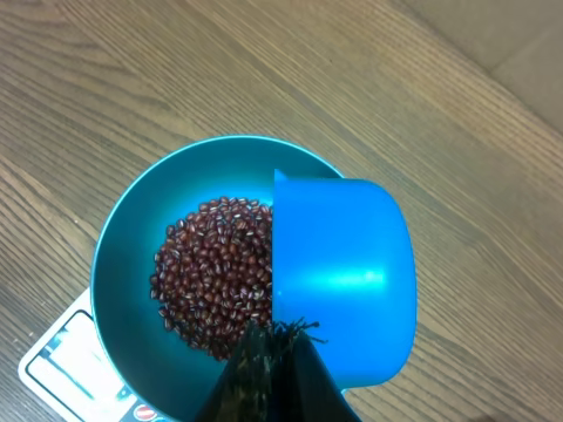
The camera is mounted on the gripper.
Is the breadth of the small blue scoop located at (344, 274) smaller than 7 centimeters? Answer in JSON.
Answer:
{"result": true}
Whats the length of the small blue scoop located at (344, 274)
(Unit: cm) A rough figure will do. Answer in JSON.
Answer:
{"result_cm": 7}
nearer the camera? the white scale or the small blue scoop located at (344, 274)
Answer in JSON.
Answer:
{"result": "small blue scoop"}
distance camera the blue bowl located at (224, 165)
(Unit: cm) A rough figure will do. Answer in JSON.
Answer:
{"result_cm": 25}
